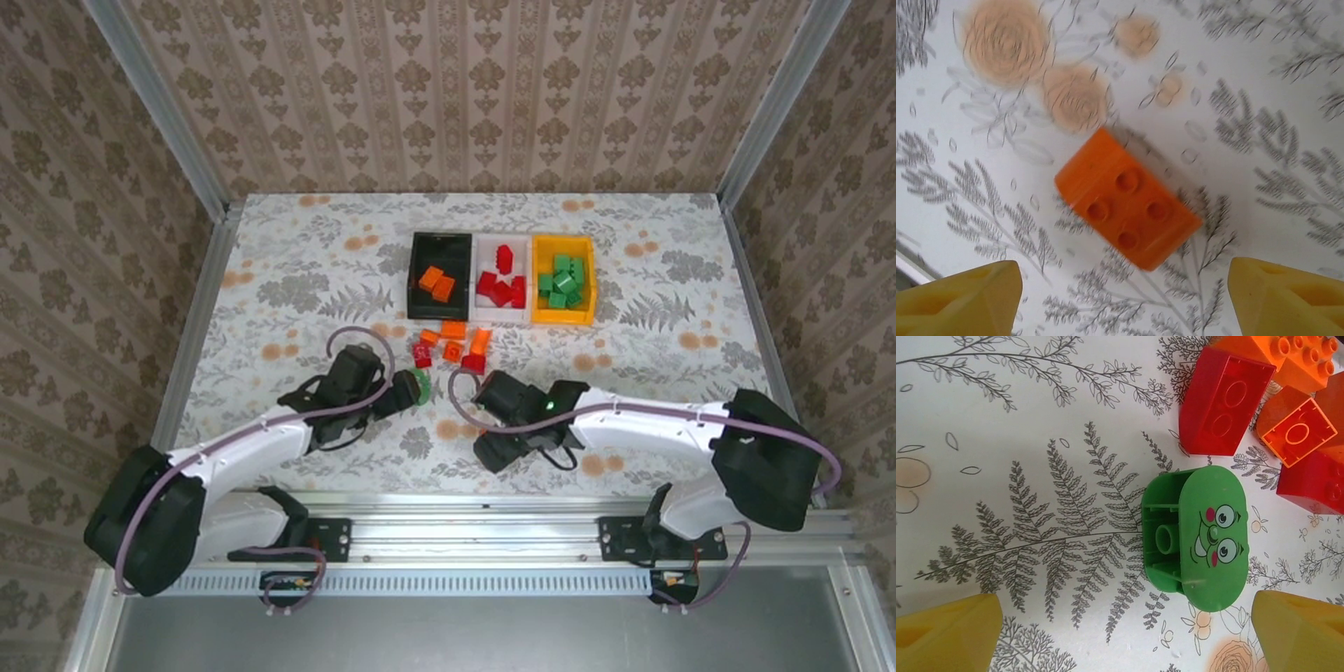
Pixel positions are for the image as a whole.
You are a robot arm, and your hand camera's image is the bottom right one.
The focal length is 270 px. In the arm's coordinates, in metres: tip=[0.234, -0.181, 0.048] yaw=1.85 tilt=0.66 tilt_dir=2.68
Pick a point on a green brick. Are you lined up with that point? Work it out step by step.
Green brick: pixel (1197, 538)
Spot straight below the gripper: (1090, 580)
Error right in the picture: about 0.034 m
Error up in the picture: about 0.020 m
Picture right, in the arm's axes = (cos(yaw), sin(yaw)) = (cos(1.85), sin(1.85)) = (-0.276, 0.961)
Picture up, in the arm's axes = (-sin(yaw), cos(yaw)) = (-0.961, -0.276)
Move = error right * picture right + error up * picture up = 0.034 * (-0.276, 0.961) + 0.020 * (-0.961, -0.276) = (-0.029, 0.027) m
New position = tip + move = (0.234, -0.181) + (-0.029, 0.027) = (0.205, -0.154) m
Length of the move = sqrt((-0.029)^2 + 0.027^2) = 0.040 m
Lined up (within 0.02 m)? 0.040 >= 0.02, so no
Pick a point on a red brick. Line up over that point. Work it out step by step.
Red brick: pixel (1221, 400)
Spot straight below the gripper: (1090, 580)
Error right in the picture: about 0.058 m
Error up in the picture: about 0.084 m
Picture right, in the arm's axes = (cos(yaw), sin(yaw)) = (cos(1.85), sin(1.85)) = (-0.276, 0.961)
Picture up, in the arm's axes = (-sin(yaw), cos(yaw)) = (-0.961, -0.276)
Move = error right * picture right + error up * picture up = 0.058 * (-0.276, 0.961) + 0.084 * (-0.961, -0.276) = (-0.097, 0.033) m
New position = tip + move = (0.234, -0.181) + (-0.097, 0.033) = (0.137, -0.148) m
Length of the move = sqrt((-0.097)^2 + 0.033^2) = 0.102 m
Lined up before the move (within 0.02 m)? 0.102 >= 0.02, so no
